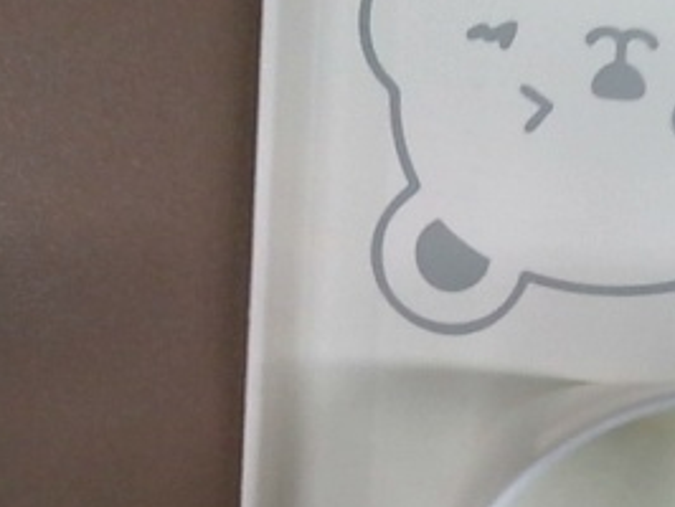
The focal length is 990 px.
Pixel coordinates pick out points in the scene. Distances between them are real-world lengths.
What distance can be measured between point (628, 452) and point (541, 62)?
81 millimetres

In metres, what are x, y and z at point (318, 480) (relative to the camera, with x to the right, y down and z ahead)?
(-0.004, 0.047, 0.200)

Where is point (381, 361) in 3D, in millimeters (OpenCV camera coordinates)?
(9, 22, 200)

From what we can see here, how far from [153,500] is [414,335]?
6.5 cm

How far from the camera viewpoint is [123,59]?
206mm

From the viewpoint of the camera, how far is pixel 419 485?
0.199 meters

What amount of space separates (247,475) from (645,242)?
0.093 m

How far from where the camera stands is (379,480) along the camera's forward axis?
0.200 m

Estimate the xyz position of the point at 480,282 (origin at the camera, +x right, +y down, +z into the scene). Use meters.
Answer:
(0.029, 0.006, 0.199)

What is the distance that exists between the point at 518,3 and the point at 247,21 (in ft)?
0.178

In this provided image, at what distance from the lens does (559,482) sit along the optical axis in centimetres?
19.8

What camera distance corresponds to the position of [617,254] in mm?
198

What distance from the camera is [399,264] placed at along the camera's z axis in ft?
0.656

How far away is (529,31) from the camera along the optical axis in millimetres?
200

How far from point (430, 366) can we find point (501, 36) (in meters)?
0.067

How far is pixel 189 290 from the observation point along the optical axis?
0.672 feet

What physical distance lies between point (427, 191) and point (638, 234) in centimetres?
4.4

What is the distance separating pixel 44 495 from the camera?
0.676ft
